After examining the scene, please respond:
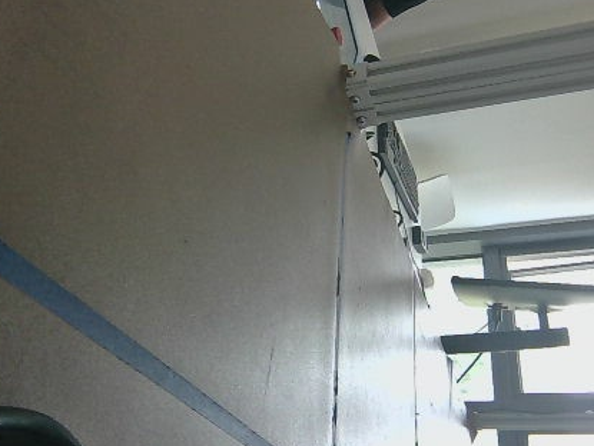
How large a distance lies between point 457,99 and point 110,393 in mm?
504

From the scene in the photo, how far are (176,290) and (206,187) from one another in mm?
66

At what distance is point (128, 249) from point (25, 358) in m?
0.072

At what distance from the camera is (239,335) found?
359 millimetres

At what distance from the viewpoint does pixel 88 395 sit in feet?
0.737

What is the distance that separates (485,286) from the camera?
131.3 centimetres

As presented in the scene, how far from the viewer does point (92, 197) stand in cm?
24.0

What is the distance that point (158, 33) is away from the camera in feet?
0.999

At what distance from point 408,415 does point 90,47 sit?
71.0 centimetres

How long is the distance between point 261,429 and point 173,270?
12.8 cm

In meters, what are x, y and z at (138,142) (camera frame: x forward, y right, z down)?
(0.277, -0.067, -0.034)

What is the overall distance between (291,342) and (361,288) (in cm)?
23.3

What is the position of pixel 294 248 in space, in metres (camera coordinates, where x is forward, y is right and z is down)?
(0.468, -0.002, 0.018)

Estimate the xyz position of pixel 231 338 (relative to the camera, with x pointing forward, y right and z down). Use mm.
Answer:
(348, -35, 61)

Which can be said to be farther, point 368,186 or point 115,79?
point 368,186

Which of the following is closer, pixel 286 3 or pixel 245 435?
pixel 245 435

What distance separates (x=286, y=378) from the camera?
0.425 metres

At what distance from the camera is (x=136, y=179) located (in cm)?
27.2

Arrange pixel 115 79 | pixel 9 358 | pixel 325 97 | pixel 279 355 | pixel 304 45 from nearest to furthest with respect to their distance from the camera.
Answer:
pixel 9 358 → pixel 115 79 → pixel 279 355 → pixel 304 45 → pixel 325 97

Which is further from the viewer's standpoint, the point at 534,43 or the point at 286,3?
the point at 534,43

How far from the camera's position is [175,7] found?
0.326 m

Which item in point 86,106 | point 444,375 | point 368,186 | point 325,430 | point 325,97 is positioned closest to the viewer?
point 86,106

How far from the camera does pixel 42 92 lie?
0.719ft
